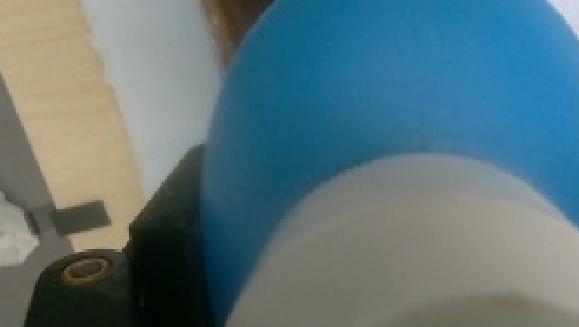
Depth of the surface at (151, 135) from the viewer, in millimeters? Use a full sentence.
In camera coordinates, the surface at (151, 135) has a depth of 372 millimeters.
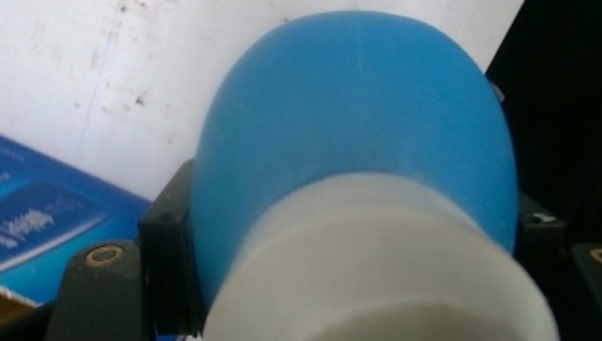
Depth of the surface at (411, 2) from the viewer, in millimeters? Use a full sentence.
In camera coordinates, the surface at (411, 2) has a depth of 310 millimeters.
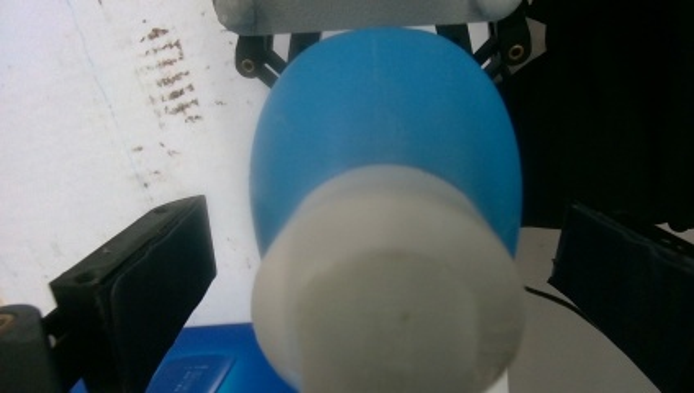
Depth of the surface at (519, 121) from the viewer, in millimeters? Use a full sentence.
In camera coordinates, the surface at (519, 121) has a depth of 414 millimeters.
